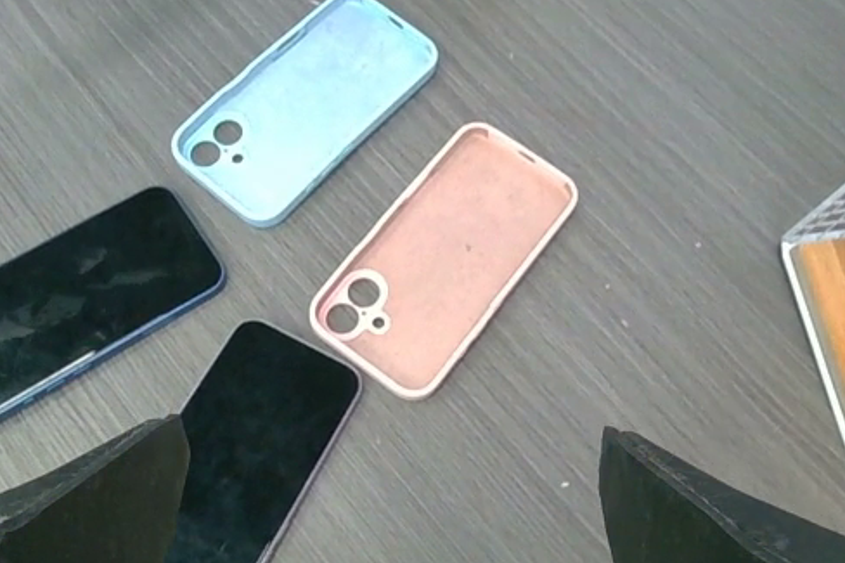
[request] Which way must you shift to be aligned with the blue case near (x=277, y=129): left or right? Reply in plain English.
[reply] For alignment with the blue case near (x=277, y=129), the direction of travel is left.
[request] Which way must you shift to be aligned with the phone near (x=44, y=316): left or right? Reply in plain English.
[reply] For alignment with the phone near (x=44, y=316), the direction of travel is left.
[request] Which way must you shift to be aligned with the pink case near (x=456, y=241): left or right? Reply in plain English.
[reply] For alignment with the pink case near (x=456, y=241), the direction of travel is right.
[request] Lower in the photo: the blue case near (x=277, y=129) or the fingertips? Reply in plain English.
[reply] The fingertips are lower in the photo.
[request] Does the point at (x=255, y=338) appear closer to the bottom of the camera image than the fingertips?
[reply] No.
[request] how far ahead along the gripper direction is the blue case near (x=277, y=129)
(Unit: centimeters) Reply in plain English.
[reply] In the pointing direction, the distance still to close between the jaws and the blue case near (x=277, y=129) is 27.8 centimeters.
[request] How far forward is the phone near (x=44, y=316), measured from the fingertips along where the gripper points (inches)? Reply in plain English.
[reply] The approach depth from the fingertips to the phone near (x=44, y=316) is about 6.6 inches.
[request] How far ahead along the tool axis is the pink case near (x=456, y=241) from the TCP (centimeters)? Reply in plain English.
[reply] The remaining forward travel before the fingers are even with the pink case near (x=456, y=241) is 21.6 centimeters.
